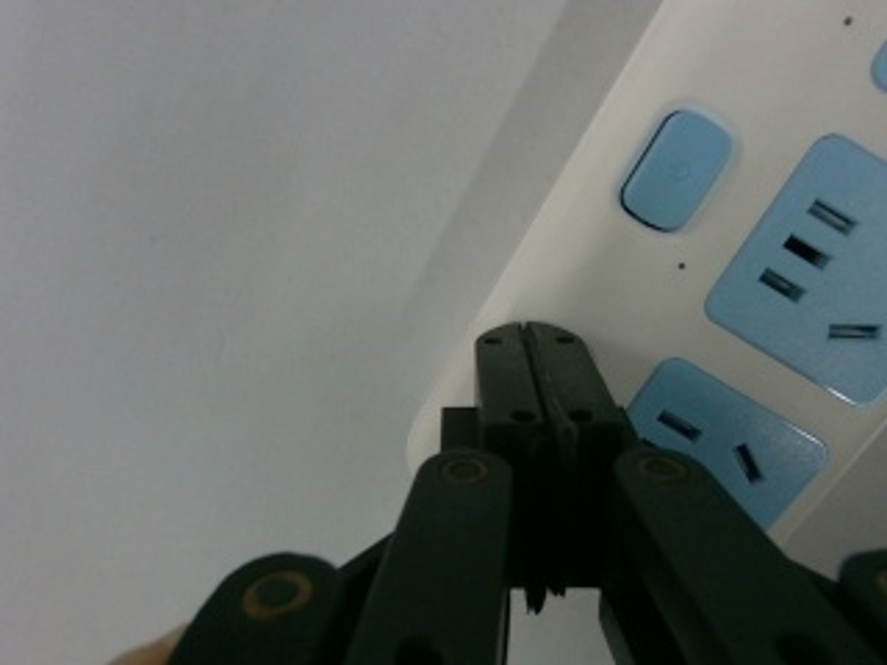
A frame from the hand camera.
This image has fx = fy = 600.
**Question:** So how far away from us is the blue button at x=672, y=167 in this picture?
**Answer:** 9.6 cm.

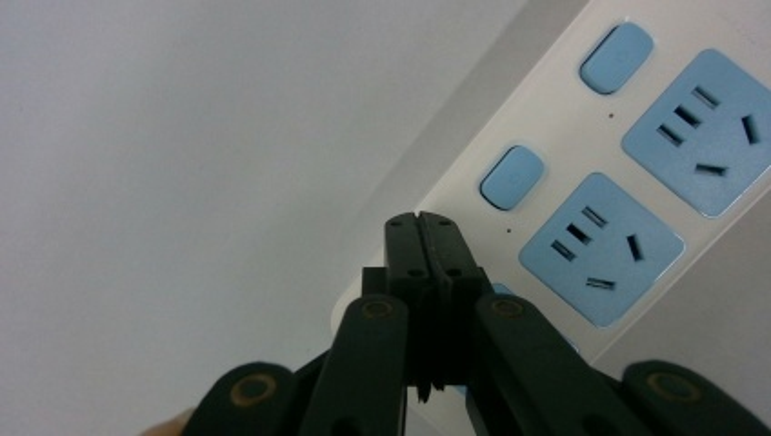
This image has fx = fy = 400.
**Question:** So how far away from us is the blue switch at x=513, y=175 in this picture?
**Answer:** 11.3 cm.

